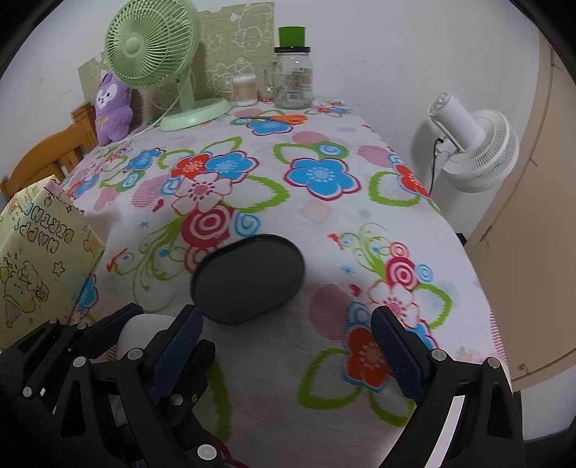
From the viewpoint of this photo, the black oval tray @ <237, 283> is 5.2in away.
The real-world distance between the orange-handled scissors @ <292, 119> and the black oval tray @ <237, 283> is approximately 12.9in.
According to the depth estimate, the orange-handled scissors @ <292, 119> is 13.6in from the camera.
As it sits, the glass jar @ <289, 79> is 4.6in tall.
